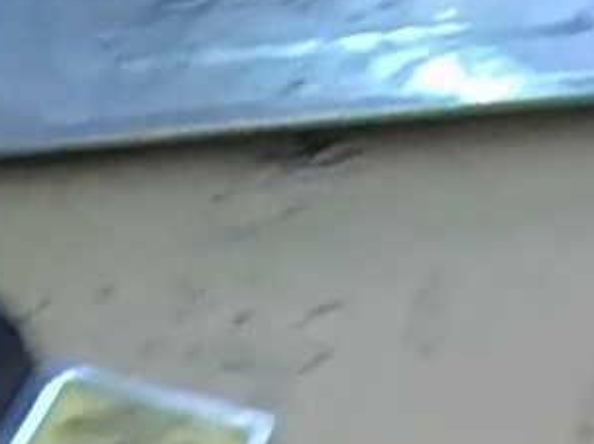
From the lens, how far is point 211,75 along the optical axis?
493 millimetres

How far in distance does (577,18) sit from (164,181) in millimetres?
168

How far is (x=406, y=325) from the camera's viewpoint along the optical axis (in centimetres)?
42.9

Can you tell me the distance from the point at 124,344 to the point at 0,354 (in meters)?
0.045

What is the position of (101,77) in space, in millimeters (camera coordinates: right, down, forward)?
(-72, -53, 500)

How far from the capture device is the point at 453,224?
1.474ft

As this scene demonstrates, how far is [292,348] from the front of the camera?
421mm

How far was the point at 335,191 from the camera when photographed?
45.5 cm

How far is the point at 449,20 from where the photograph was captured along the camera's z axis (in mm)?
505

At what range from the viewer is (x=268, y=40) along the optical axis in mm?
503

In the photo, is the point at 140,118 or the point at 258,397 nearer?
the point at 258,397

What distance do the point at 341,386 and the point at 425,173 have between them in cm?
8.1

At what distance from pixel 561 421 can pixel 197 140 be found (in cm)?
15.4

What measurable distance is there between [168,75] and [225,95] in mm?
24

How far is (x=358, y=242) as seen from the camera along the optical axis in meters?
0.440

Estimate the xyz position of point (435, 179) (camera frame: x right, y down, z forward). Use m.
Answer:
(0.046, -0.014, 0.449)

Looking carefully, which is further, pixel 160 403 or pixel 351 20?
pixel 351 20

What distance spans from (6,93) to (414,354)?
18.3cm

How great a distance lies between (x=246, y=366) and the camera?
0.417 metres

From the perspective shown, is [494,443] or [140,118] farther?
[140,118]

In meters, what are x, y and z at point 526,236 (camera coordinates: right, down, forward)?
(0.075, 0.005, 0.442)
